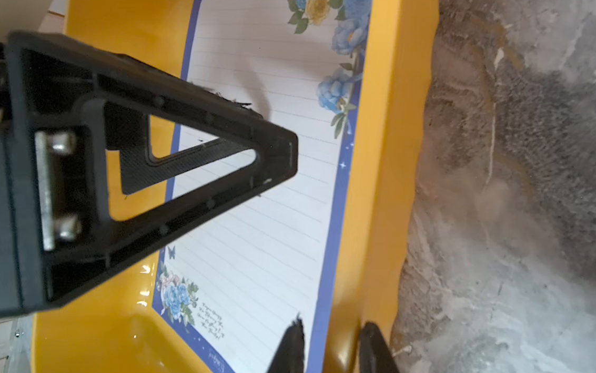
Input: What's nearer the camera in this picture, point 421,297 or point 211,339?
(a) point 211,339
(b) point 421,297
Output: (b)
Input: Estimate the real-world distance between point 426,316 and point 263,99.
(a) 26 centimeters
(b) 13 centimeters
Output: (b)
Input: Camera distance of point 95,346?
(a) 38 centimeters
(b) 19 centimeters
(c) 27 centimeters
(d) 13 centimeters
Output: (c)
